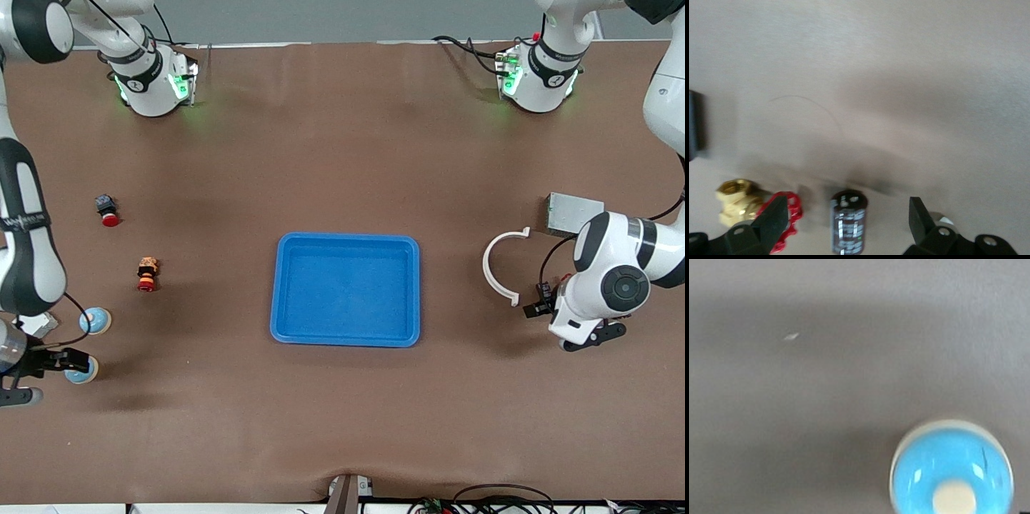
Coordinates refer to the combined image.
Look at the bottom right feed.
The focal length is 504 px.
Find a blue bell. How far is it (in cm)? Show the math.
Position in the image: (952, 486)
Edge pixels: (890, 485), (1012, 485)
Span in pixels = 1012 − 890 = 122 px
Real span ≈ 5.9 cm
Distance = focal length × real span / span in pixels = 504 × 5.9 / 122 = 24.4 cm
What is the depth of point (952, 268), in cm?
26.5
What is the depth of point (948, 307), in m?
0.27
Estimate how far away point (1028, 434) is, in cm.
26.5
